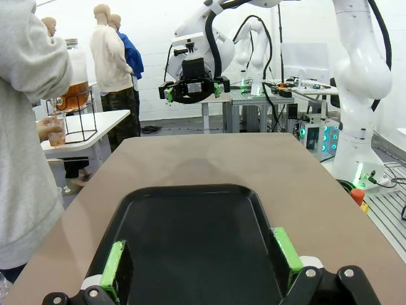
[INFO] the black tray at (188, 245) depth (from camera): 37.8 centimetres.
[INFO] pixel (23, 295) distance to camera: 25.9 centimetres.
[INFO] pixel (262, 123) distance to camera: 248.8 centimetres.
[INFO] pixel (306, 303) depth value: 7.8 centimetres.
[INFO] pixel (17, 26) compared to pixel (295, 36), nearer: Pixel (17, 26).
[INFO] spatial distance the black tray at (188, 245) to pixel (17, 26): 46.3 centimetres.
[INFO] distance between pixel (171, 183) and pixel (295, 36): 397.8 centimetres.
